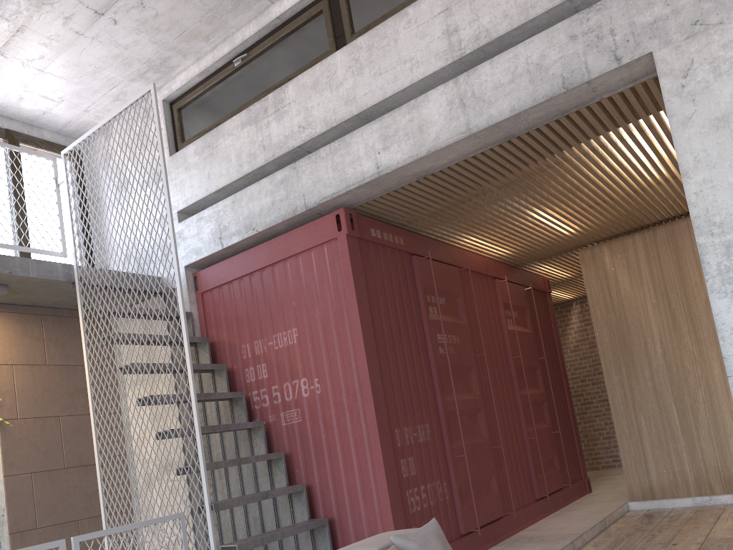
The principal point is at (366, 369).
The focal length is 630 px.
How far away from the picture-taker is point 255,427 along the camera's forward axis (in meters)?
5.42

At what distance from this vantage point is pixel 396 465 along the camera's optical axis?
16.7ft

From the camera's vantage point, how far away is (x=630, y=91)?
13.5ft

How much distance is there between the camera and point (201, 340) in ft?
19.2

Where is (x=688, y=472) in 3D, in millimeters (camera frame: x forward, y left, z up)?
(7065, -3622, -1155)

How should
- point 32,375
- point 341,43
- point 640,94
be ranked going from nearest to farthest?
point 640,94 < point 341,43 < point 32,375

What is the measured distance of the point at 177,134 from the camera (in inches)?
247

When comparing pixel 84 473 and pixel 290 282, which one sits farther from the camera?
pixel 84 473

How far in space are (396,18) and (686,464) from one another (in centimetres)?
555

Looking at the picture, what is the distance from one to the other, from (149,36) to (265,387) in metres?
3.28

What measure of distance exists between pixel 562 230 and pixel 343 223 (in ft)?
10.4

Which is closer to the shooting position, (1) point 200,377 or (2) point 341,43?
(2) point 341,43

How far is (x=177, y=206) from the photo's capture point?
6181 mm

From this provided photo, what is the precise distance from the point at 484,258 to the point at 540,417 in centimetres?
211

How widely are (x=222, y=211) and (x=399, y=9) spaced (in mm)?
2271

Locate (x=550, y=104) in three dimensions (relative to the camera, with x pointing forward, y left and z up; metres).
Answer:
(4.10, -1.20, 1.73)

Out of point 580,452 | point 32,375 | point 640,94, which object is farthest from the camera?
point 580,452

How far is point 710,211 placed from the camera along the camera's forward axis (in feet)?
11.4

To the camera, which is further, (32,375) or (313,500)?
(32,375)

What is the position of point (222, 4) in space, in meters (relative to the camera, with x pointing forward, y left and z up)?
(5.33, 1.22, 3.10)

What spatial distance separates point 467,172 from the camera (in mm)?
4983

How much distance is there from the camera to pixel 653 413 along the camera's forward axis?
23.9ft

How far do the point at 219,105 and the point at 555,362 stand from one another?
5416 mm
